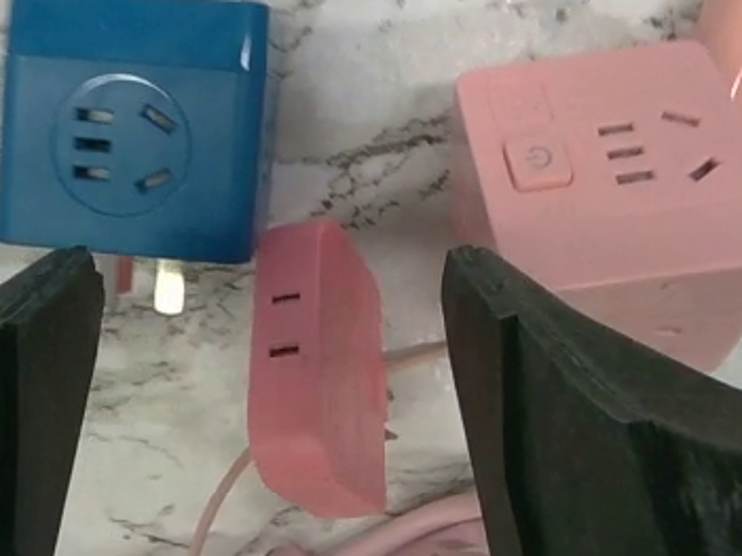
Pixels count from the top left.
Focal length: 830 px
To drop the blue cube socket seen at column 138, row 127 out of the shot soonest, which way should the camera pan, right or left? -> right
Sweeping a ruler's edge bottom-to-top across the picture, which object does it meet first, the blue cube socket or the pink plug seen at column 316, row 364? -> the pink plug
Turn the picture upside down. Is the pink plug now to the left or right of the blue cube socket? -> left
